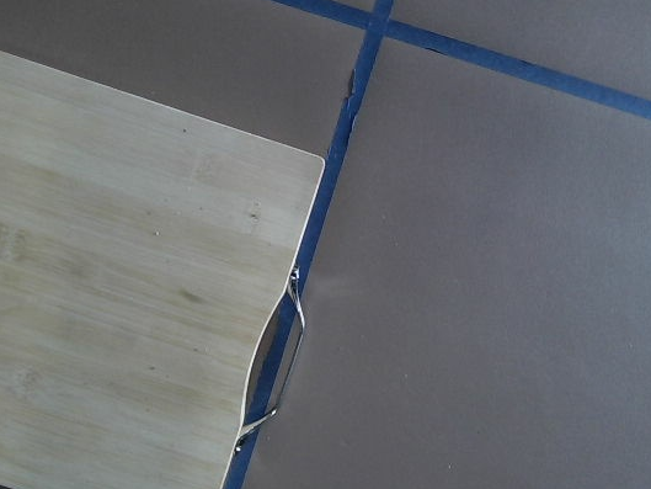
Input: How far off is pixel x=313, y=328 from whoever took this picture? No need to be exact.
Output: The camera is 34 cm from pixel x=313, y=328.
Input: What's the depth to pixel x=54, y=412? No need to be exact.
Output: About 33 cm from the camera.
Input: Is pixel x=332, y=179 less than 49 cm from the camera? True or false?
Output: True.
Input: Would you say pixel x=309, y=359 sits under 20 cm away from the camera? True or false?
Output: False.
